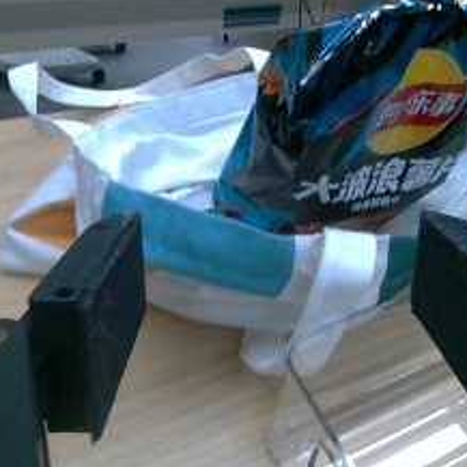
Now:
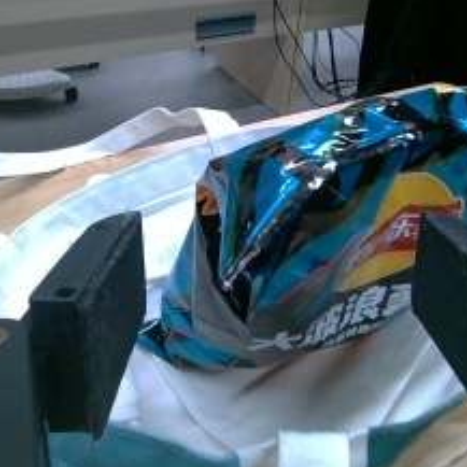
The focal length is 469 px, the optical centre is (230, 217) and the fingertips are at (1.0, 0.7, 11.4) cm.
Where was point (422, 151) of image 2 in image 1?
[440, 31]
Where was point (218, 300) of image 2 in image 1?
[275, 153]
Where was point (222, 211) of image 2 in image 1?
[285, 77]
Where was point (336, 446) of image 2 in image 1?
[367, 245]
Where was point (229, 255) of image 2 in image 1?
[290, 107]
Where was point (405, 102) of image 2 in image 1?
out of view
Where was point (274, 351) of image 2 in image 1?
[314, 203]
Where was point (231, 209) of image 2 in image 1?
[299, 63]
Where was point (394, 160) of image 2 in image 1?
[419, 29]
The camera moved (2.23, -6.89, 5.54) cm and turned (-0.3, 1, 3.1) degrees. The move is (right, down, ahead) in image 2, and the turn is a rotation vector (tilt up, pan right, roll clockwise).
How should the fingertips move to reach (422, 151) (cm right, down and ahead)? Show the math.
Match in image 1: (440, 31)
Lens distortion: small
Corrected for the turn = (440, 31) rotated by (0.3, -1, -3.1) degrees = (420, 19)
Parallax in y = 19 - 151 = -132 px
Pixels from centre = 19 - 217 = -198 px
Depth = (focal length * move down - pixels from centre * move ahead) / parallax = (469 * (-6.89) - (-198) * 5.54) / (-132) = (-3231.41 - (-1096.92)) / (-132) = -2134.49 / (-132) = 16.2 cm
Right of the camera = (x - centre x) * depth / focal length = (422 - 230) * 16.2 / 469 = 6.6 cm
Down from the camera = (y - centre y) * depth / focal length = (151 - 217) * 16.2 / 469 = -2.3 cm
Offset = (right, down, depth) - fingertips = (6.6, -2.3, 16.2) - (1.0, 0.7, 11.4) = (5.6, -3.0, 4.8) cm
Between the fingers? no
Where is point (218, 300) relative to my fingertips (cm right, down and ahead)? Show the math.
Match in image 1: (275, 153)
Lens distortion: small
Corrected for the turn = (275, 153) rotated by (0.3, -1, -3.1) degrees = (263, 148)
Parallax in y = 148 - 300 = -152 px
Pixels from centre = 148 - 217 = -69 px
Depth = (focal length * move down - pixels from centre * move ahead) / parallax = (469 * (-6.89) - (-69) * 5.54) / (-152) = (-3231.41 - (-382.26)) / (-152) = -2849.15 / (-152) = 18.7 cm
Right of the camera = (x - centre x) * depth / focal length = (218 - 230) * 18.7 / 469 = -0.5 cm
Down from the camera = (y - centre y) * depth / focal length = (300 - 217) * 18.7 / 469 = 3.3 cm
Offset = (right, down, depth) - fingertips = (-0.5, 3.3, 18.7) - (1.0, 0.7, 11.4) = (-1.5, 2.6, 7.3) cm
Between the fingers? no
